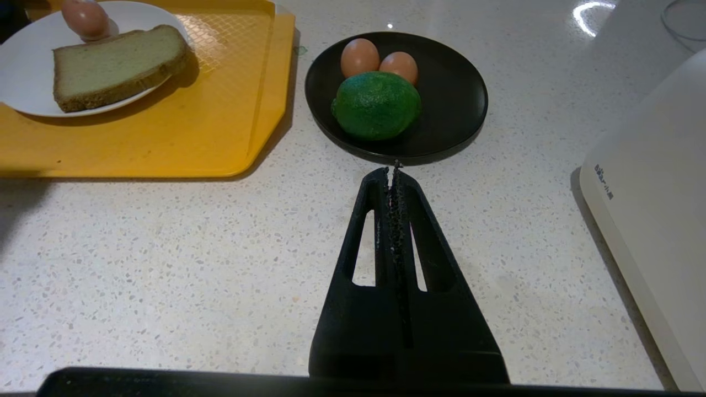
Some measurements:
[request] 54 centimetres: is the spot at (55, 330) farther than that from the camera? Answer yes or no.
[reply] no
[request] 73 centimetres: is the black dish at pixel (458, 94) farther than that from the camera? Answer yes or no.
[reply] no
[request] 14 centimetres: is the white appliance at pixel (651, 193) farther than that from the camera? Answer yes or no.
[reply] yes
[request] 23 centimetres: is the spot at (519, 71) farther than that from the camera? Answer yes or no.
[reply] yes
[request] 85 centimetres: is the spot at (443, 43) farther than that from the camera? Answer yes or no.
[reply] no
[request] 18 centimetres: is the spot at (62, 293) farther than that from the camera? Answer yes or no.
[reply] yes
